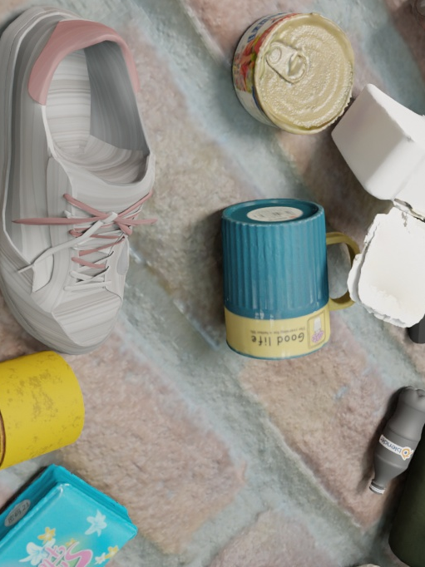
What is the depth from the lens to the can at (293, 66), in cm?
56.5
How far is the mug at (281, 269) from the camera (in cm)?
59.5
